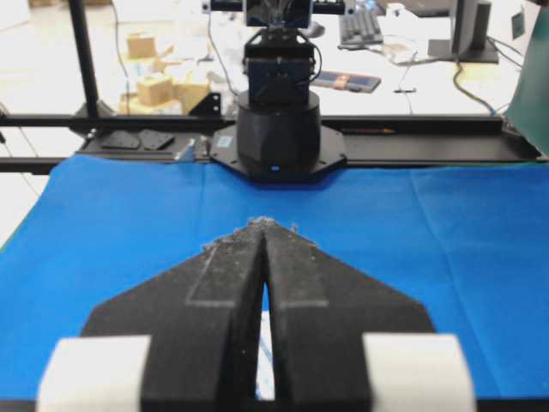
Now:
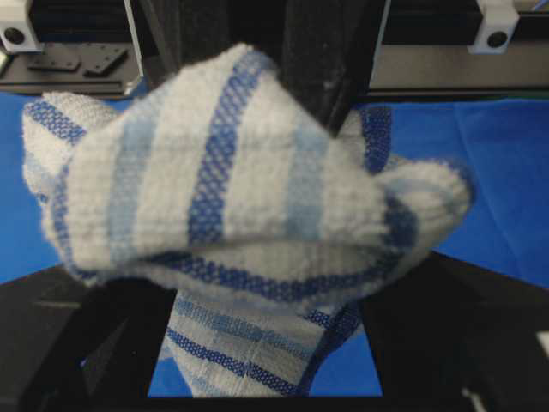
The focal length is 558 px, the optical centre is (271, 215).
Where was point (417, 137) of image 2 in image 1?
[383, 188]
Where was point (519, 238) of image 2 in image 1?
[450, 244]
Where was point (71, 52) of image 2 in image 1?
[134, 138]
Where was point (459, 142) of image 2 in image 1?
[412, 192]
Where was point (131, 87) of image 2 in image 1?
[180, 155]
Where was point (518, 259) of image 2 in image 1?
[448, 256]
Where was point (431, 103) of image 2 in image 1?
[394, 169]
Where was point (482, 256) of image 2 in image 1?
[423, 254]
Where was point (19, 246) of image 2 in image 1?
[103, 245]
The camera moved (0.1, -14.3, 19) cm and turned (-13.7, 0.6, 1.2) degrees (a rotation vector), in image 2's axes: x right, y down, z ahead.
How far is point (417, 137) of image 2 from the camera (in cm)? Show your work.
Same point in image 1: (383, 188)
Lens distortion: small
Corrected for the turn = (383, 188) rotated by (13.7, -0.6, -1.2) degrees = (379, 48)
Disparity in y = 48 − 137 = -89 px
Pixels from centre = 48 − 215 = -167 px
Depth = (focal length × move down − pixels from centre × move ahead) / disparity = (558 × (-14.3) − (-167) × 19) / (-89) = (-7979.4 − (-3173)) / (-89) = -4806.4 / (-89) = 54.0 cm
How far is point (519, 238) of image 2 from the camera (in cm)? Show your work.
Same point in image 1: (450, 244)
Lens distortion: small
Corrected for the turn = (450, 244) rotated by (13.7, -0.6, -1.2) degrees = (446, 106)
Disparity in y = 106 − 238 = -132 px
Pixels from centre = 106 − 215 = -109 px
Depth = (focal length × move down − pixels from centre × move ahead) / disparity = (558 × (-14.3) − (-109) × 19) / (-132) = (-7979.4 − (-2071)) / (-132) = -5908.4 / (-132) = 44.8 cm
